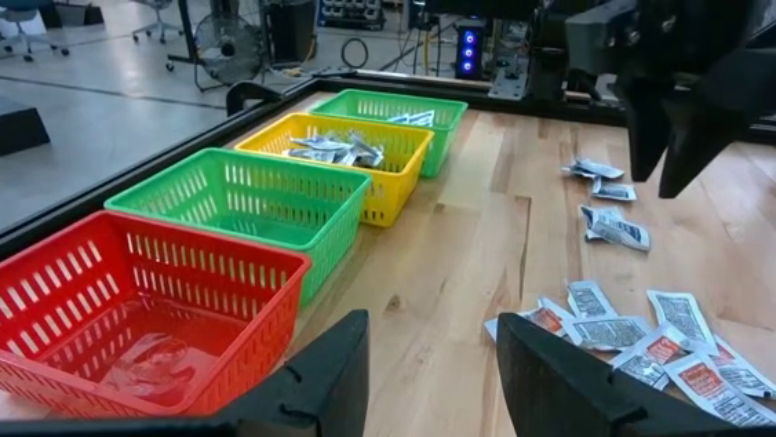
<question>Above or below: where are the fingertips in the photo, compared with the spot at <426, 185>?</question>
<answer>below</answer>
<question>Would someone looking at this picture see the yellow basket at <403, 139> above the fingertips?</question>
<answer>yes</answer>
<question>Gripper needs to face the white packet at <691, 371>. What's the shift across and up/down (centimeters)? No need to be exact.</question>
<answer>right by 17cm and down by 11cm</answer>
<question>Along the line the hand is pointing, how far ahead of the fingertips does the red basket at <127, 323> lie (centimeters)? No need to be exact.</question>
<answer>16cm</answer>
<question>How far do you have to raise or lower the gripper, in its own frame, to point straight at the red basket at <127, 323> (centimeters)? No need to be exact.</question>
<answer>down by 9cm</answer>
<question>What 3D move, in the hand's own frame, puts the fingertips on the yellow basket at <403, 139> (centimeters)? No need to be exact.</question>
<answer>left by 0cm, up by 1cm and forward by 40cm</answer>
